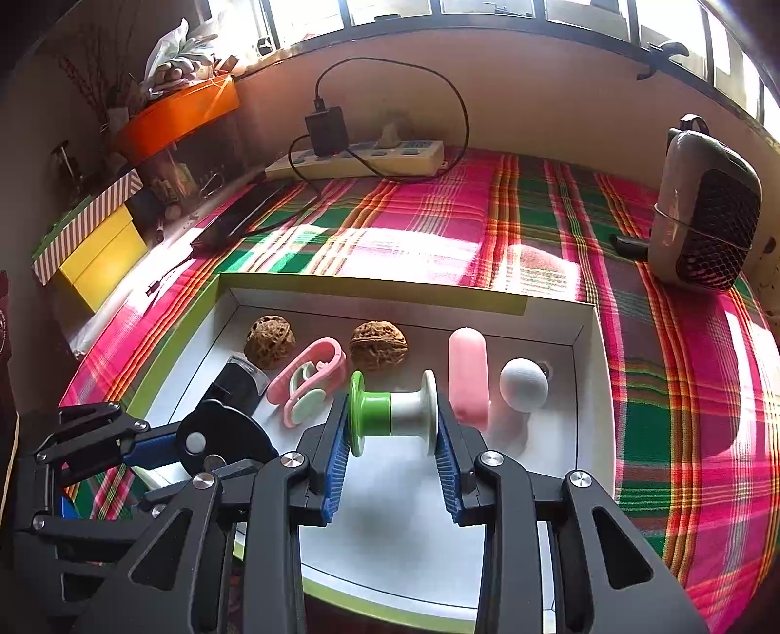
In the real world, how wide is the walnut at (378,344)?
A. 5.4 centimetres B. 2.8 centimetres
B
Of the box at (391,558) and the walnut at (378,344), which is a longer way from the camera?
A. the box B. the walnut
B
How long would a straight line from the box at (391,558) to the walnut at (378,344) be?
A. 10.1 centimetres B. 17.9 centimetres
A
